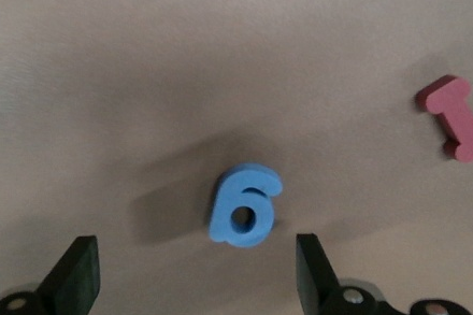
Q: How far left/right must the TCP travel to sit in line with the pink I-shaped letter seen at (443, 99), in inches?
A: right 3.5 in
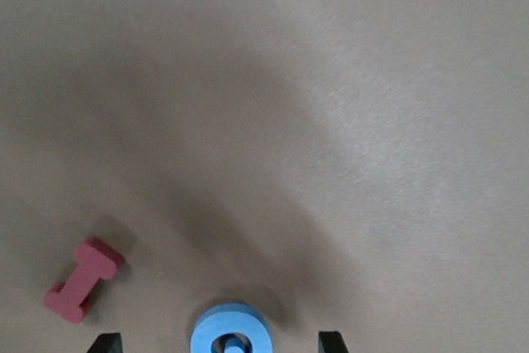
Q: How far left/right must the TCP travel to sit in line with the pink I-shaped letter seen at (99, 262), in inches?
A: left 1.7 in
